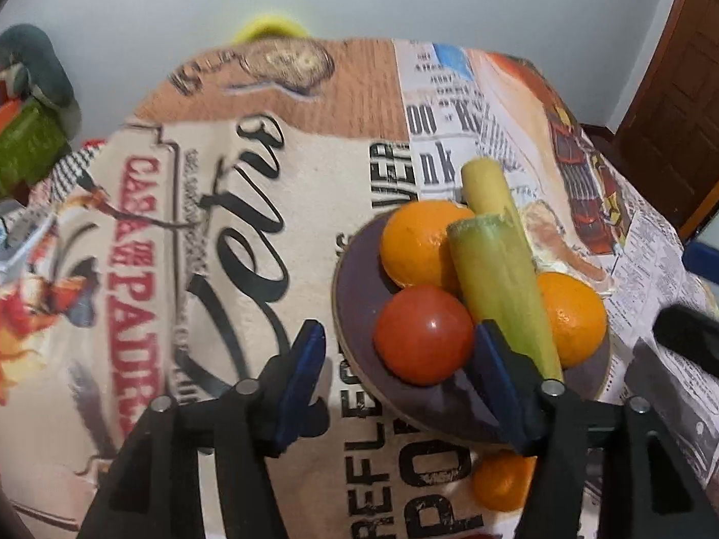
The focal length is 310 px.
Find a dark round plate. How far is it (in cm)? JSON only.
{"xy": [450, 408], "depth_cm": 14.2}
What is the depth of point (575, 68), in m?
1.331
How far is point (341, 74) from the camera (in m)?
0.360
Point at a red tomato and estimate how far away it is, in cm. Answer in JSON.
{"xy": [425, 330], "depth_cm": 13.6}
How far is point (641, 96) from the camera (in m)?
1.415
